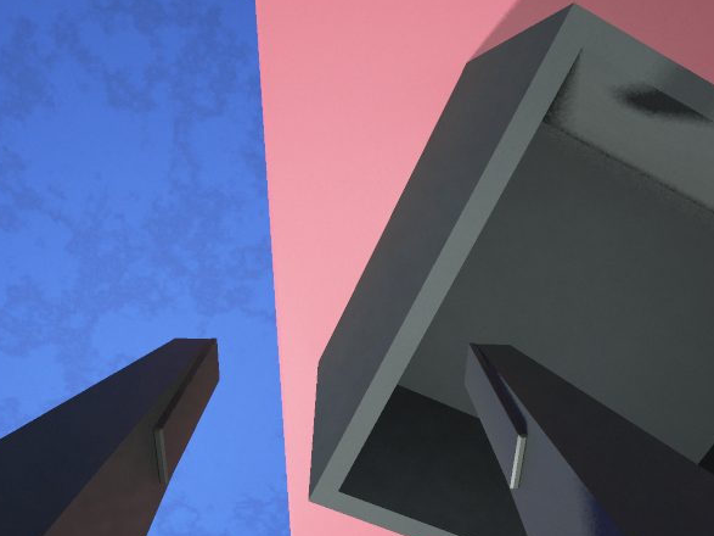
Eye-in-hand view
- Check: the bin located at column 541, row 278 nearer than 40 centimeters to camera? Answer yes or no.
- yes
- Check: the point at column 298, row 386 nearer than 10 centimeters to camera? Answer yes or no.
- no
- Check: the point at column 409, row 166 nearer than 30 centimeters to camera? Answer yes or no.
- yes
- Check: the point at column 173, row 307 nearer than 200 centimeters to camera? Answer yes or no.
- yes
- Check: the point at column 60, row 191 nearer than 40 centimeters to camera? Answer yes or no.
- no
- Check: the point at column 629, row 101 nearer than 9 centimeters to camera? Answer yes or no.
- no
